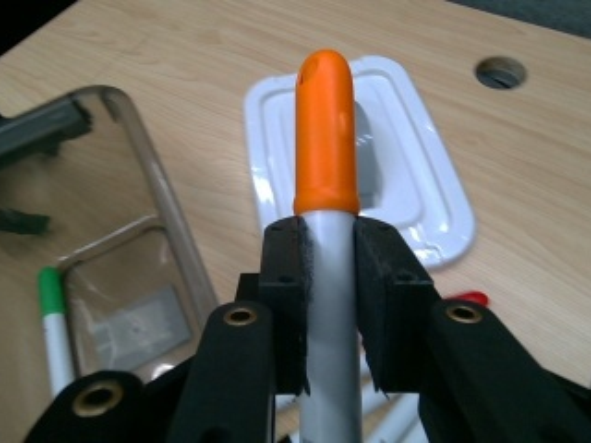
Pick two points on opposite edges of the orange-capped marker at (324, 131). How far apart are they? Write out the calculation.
Physical span ≈ 1.5 cm
Endpoints: (295, 133), (353, 131)
Apparent span = √((353 - 295)² + (133 - 131)²) = 58 px
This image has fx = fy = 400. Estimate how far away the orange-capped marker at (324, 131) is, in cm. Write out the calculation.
Distance = focal length · physical span / apparent span = 400 · 1.5 / 58 = 10.3 cm
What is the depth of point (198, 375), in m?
0.056
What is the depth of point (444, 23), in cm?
44.7
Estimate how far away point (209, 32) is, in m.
0.490
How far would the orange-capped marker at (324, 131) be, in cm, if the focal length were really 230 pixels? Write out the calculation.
Distance = focal length · physical span / apparent span = 230 · 1.5 / 58 = 5.9 cm
